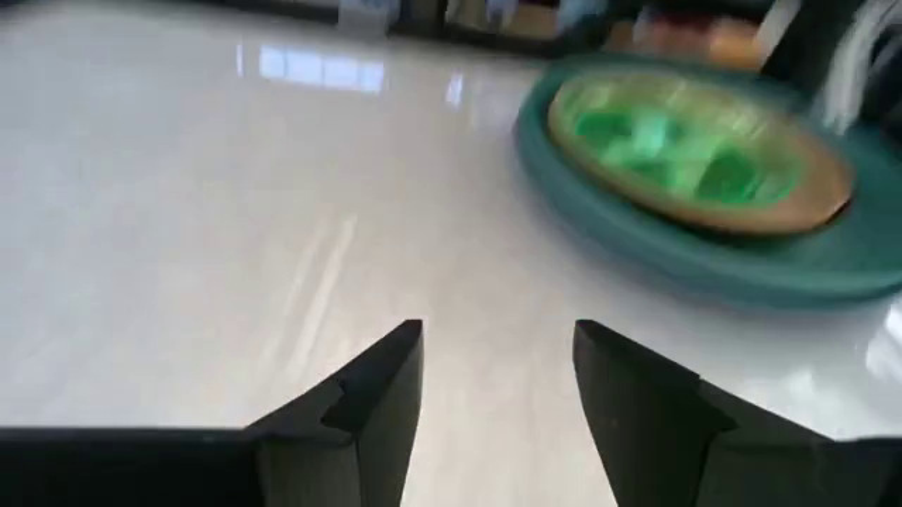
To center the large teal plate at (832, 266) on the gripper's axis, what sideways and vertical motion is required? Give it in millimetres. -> Move the gripper 198 mm to the right and 34 mm down.
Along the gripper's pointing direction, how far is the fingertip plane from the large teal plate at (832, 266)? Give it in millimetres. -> Estimated 137 mm.
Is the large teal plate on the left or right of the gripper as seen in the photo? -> Right, I think.
